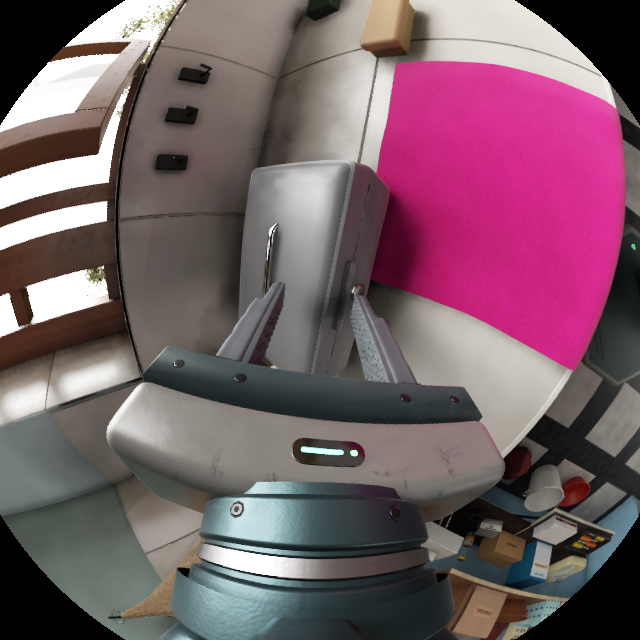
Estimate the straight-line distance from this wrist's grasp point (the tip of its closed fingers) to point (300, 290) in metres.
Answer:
0.02

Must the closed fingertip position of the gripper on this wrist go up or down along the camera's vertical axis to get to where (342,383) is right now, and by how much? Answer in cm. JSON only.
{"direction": "down", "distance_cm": 4.0}

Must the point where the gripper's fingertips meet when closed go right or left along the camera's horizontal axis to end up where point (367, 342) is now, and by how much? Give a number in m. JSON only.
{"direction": "right", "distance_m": 0.032}

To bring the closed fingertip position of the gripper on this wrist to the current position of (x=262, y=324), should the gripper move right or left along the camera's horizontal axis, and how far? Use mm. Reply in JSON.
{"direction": "left", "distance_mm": 32}

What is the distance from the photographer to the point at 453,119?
13.4 cm

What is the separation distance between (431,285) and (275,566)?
233mm

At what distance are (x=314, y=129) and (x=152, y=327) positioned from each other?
415 millimetres

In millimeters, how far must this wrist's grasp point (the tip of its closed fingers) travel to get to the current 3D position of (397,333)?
105

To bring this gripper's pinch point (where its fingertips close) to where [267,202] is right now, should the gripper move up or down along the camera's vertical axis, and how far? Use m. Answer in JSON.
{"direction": "up", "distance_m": 0.112}

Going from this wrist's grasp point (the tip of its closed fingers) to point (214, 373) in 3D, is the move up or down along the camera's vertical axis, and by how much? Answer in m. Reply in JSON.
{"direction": "down", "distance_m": 0.036}

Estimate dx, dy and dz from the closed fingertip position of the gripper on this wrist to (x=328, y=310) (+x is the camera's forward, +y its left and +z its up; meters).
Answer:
(0.000, -0.009, -0.009)

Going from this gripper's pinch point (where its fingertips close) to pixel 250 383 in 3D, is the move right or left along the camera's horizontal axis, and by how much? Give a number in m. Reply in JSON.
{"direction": "left", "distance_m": 0.021}

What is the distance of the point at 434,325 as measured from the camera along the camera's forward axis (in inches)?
8.56

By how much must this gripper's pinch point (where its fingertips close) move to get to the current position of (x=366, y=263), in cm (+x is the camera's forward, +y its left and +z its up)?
(1.6, -4.9, 4.0)

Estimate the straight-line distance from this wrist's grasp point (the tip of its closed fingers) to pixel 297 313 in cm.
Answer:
3.0

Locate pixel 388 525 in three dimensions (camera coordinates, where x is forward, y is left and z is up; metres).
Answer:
(0.029, -0.013, -0.040)

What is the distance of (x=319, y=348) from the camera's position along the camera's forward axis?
0.739 ft

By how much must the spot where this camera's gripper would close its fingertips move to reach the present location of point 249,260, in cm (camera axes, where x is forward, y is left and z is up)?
(6.2, 8.8, 5.7)

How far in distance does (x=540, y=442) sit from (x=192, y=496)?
1509mm

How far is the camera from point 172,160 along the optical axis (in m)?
0.22
